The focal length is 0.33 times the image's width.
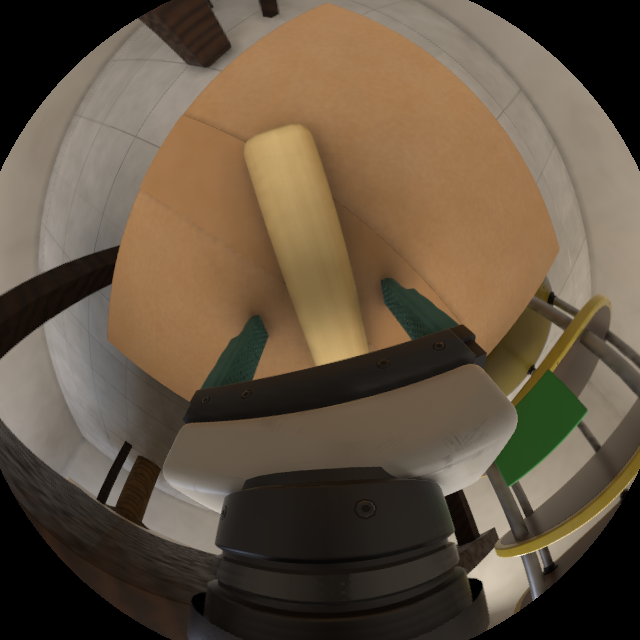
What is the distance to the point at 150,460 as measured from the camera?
116.0cm

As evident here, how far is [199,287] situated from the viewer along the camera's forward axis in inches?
6.82

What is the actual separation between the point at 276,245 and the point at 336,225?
4.2 cm

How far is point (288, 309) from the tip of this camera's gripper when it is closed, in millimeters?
29

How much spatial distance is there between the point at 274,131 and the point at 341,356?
6.88 inches

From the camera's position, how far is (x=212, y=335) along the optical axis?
19.5cm

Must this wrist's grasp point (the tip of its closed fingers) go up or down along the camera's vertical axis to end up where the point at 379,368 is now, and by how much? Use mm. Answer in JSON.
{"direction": "down", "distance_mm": 25}

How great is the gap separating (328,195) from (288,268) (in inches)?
2.21

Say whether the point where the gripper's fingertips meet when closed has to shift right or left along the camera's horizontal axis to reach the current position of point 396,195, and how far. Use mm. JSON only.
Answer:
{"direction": "right", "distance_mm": 61}

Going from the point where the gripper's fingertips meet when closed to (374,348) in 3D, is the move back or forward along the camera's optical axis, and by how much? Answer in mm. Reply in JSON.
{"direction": "forward", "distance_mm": 23}

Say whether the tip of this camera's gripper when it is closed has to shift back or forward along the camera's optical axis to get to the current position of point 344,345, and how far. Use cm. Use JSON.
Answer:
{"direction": "back", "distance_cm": 2.0}

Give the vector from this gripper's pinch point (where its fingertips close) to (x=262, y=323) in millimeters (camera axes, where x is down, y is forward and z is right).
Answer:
(13, 3, -54)

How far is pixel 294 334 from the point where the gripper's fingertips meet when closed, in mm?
37

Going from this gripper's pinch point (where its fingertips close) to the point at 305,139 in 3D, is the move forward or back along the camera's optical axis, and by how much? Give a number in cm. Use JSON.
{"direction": "back", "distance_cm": 8.4}

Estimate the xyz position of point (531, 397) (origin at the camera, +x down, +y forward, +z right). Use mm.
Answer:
(89, 146, 244)

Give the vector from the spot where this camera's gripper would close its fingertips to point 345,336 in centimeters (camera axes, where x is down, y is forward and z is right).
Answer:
(2.2, -2.3, 1.8)

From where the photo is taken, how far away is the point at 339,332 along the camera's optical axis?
161 millimetres

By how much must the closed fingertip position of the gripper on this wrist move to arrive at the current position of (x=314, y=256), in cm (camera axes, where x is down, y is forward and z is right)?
(-3.2, -5.0, -0.5)

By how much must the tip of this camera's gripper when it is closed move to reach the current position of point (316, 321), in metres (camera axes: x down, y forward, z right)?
(0.011, -0.030, -0.004)

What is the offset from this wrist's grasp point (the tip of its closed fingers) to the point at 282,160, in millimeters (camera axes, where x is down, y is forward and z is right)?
(-90, -80, -25)
